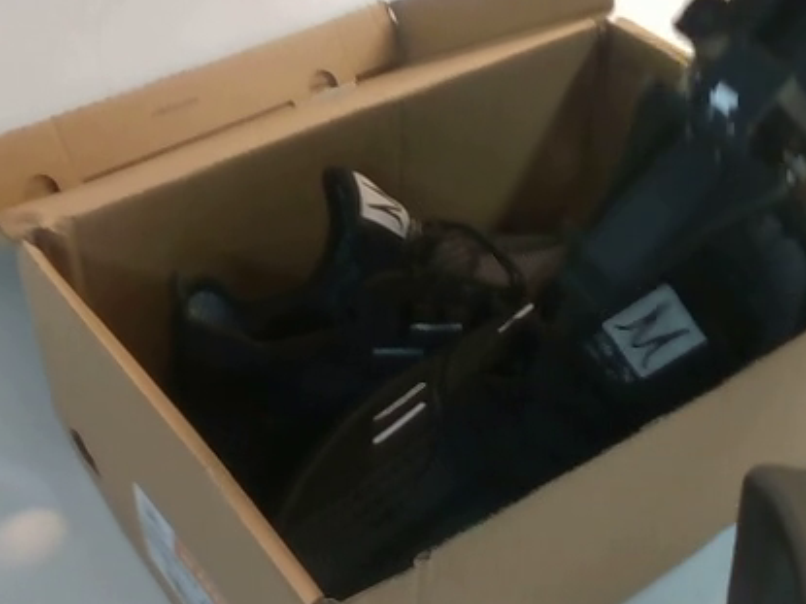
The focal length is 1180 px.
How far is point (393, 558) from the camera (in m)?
0.447
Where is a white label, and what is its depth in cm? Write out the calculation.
Location: (653, 333)
Edges: (622, 353), (687, 311)
Size in the image = √((687 − 622)² + (353 − 311)²) = 77 px
Actual size ≈ 3.2 cm
Depth = focal length × actual size / size in the image = 1180 × 3.2 / 77 = 49.0 cm
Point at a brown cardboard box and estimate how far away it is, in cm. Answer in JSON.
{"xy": [480, 94], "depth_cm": 55.4}
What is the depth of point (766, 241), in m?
0.471
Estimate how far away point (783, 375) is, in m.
0.431
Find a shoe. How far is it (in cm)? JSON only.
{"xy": [268, 371], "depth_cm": 46.5}
